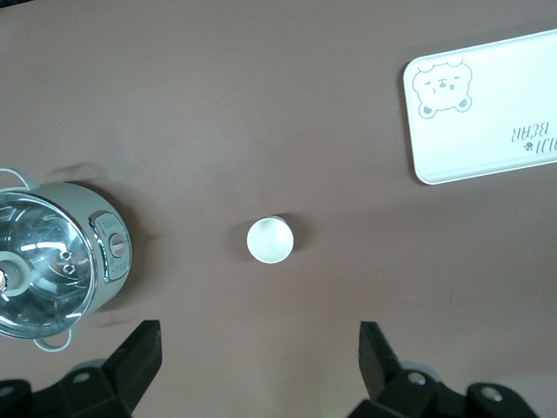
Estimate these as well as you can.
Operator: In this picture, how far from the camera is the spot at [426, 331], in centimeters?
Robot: Approximately 66.4 cm.
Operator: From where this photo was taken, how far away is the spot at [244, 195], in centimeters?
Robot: Around 63.3 cm.
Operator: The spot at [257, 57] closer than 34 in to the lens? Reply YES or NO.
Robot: YES.
